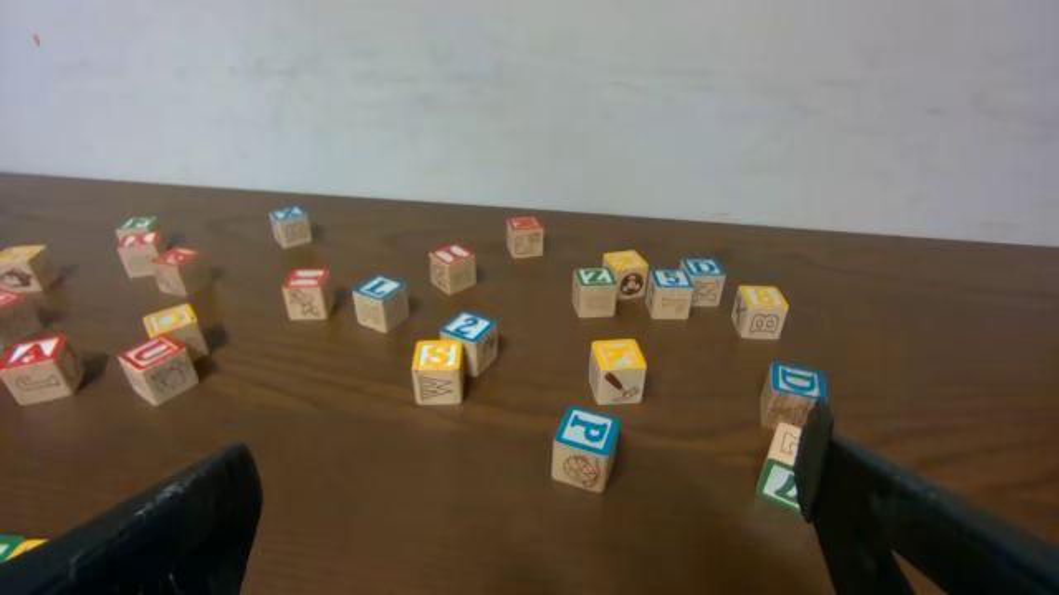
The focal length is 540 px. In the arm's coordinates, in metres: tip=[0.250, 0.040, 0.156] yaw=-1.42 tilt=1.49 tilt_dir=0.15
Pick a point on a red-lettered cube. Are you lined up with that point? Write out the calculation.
Red-lettered cube: pixel (42, 371)
Spot straight below the gripper: below the picture
Gap right in the picture ≈ -0.303 m
Gap up in the picture ≈ 0.199 m
Picture right, in the arm's axes = (cos(yaw), sin(yaw)) = (cos(-1.42), sin(-1.42)) = (0.150, -0.989)
Picture up, in the arm's axes = (-sin(yaw), cos(yaw)) = (0.989, 0.150)
Move = gap right * picture right + gap up * picture up = -0.303 * (0.150, -0.989) + 0.199 * (0.989, 0.150) = (0.151, 0.330) m
Target = tip + move = (0.250, 0.040) + (0.151, 0.330) = (0.401, 0.370) m
Distance to move = sqrt(0.151^2 + 0.330^2) = 0.363 m
Lined up (within 0.02 m)? 0.363 >= 0.02, so no
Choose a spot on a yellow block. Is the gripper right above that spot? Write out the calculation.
Yellow block: pixel (619, 356)
Spot straight below the gripper: below the picture
Gap right in the picture ≈ 0.058 m
Gap up in the picture ≈ 0.215 m
Picture right, in the arm's axes = (cos(yaw), sin(yaw)) = (cos(-1.42), sin(-1.42)) = (0.150, -0.989)
Picture up, in the arm's axes = (-sin(yaw), cos(yaw)) = (0.989, 0.150)
Move = gap right * picture right + gap up * picture up = 0.058 * (0.150, -0.989) + 0.215 * (0.989, 0.150) = (0.221, -0.025) m
Target = tip + move = (0.250, 0.040) + (0.221, -0.025) = (0.471, 0.015) m
Distance to move = sqrt(0.221^2 + (-0.025)^2) = 0.222 m
Lined up (within 0.02 m)? 0.222 >= 0.02, so no
